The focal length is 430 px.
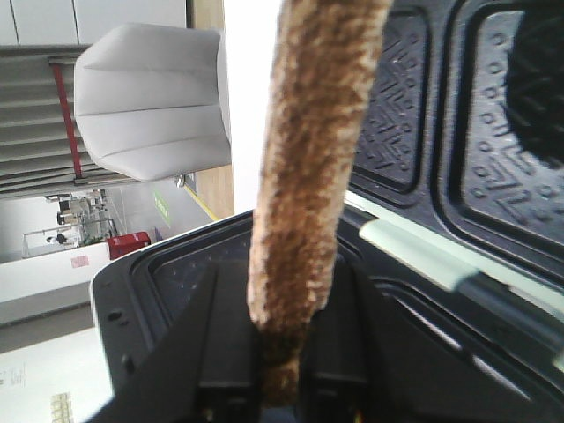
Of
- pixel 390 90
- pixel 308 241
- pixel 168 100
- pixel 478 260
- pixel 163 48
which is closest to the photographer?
pixel 308 241

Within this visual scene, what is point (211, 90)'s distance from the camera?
4.778 feet

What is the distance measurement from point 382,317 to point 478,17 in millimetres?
169

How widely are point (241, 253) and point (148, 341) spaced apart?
88 mm

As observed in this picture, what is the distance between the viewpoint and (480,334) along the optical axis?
19.2cm

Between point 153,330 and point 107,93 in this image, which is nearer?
point 153,330

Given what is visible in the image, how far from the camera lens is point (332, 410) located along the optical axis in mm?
77

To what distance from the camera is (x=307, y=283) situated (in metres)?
0.084

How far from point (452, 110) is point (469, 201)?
0.155 ft

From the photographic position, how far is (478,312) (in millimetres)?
201

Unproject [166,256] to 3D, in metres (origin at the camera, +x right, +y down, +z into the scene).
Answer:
(-0.077, 0.042, 0.287)

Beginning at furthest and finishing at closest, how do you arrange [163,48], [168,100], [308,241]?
1. [168,100]
2. [163,48]
3. [308,241]

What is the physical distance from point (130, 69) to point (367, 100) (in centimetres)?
139.0

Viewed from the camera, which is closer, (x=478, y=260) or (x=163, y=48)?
(x=478, y=260)

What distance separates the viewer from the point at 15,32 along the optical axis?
241.2 centimetres

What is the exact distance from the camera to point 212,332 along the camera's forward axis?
0.083m

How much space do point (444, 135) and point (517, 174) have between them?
4.5 centimetres

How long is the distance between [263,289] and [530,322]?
0.157 metres

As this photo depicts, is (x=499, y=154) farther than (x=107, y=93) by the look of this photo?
No

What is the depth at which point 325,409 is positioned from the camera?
77mm

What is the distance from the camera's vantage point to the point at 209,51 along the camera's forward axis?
1.380 metres

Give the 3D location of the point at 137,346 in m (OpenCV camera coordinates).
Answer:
(-0.070, 0.075, 0.210)

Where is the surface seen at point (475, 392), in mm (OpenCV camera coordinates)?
(30, 31, 68)
